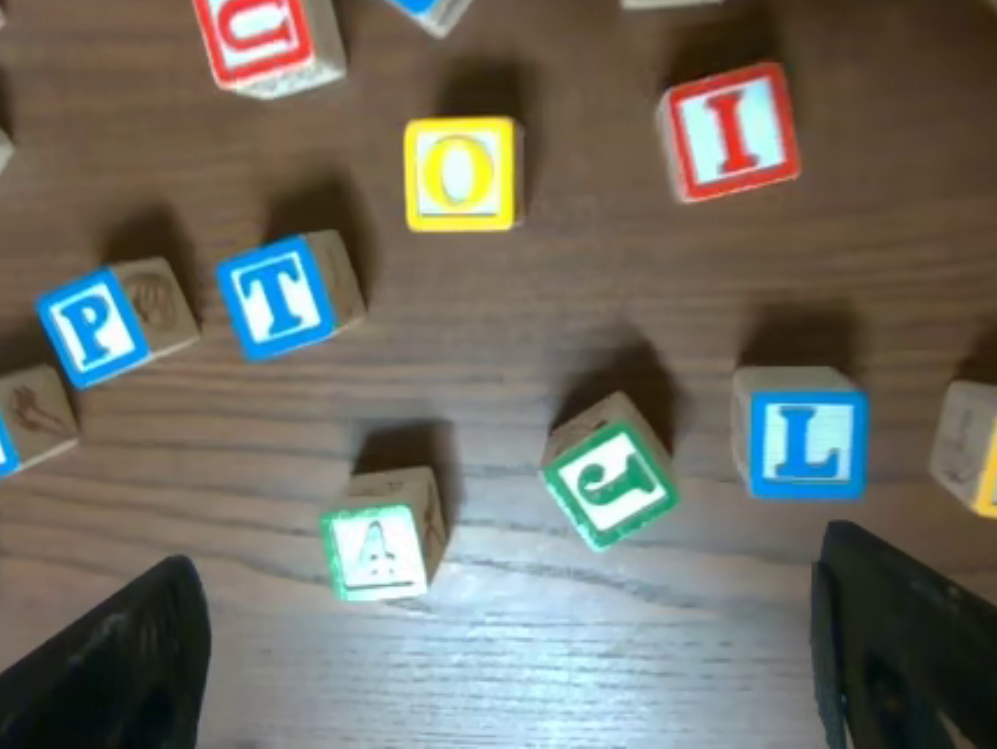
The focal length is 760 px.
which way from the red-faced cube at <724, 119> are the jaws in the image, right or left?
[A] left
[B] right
A
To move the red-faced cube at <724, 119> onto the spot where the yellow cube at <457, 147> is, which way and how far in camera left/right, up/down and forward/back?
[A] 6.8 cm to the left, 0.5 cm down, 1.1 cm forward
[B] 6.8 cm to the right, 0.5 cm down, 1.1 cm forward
A
